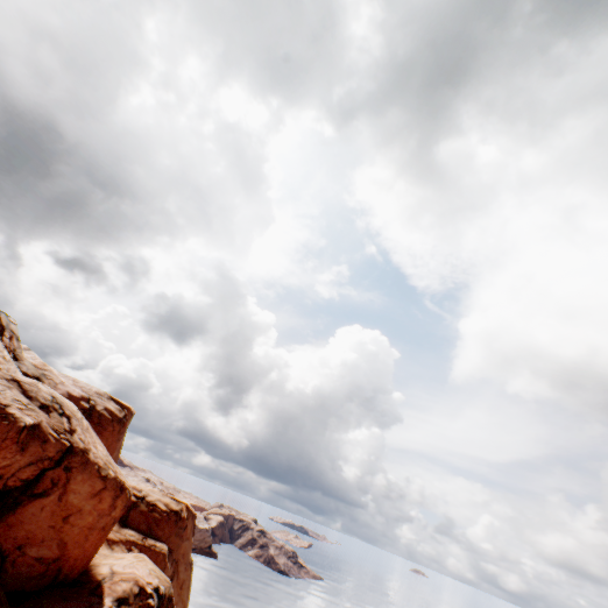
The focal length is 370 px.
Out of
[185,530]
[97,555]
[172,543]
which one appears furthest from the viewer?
[185,530]

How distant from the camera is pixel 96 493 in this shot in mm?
28497

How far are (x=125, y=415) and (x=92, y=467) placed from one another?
11.4 m

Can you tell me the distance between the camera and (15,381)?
27.0 meters

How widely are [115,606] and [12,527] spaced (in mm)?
9361

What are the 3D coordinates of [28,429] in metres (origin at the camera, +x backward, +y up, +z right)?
(-24.35, -8.62, -18.69)

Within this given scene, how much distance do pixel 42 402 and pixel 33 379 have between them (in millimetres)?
4841

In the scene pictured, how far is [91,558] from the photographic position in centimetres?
2909

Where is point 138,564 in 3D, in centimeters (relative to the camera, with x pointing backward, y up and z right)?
(-3076, -2288, -1455)

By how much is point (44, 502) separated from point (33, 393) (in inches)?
314

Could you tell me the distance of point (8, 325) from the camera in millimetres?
31344

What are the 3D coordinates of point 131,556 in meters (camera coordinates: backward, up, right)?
(-32.84, -23.64, -16.16)

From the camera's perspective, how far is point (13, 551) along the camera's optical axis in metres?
23.7

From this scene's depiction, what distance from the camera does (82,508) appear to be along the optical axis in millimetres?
27395

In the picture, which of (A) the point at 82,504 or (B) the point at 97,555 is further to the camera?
(B) the point at 97,555

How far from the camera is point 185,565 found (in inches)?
1916

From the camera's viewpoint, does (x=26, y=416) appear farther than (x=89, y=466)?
No

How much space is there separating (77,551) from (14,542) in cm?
461

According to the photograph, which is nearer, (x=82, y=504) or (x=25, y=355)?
(x=82, y=504)

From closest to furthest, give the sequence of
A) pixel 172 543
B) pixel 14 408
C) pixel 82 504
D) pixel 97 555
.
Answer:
pixel 14 408
pixel 82 504
pixel 97 555
pixel 172 543

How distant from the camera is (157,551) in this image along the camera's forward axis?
4131 centimetres

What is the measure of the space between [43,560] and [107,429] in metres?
12.7

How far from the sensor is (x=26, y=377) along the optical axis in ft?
95.1
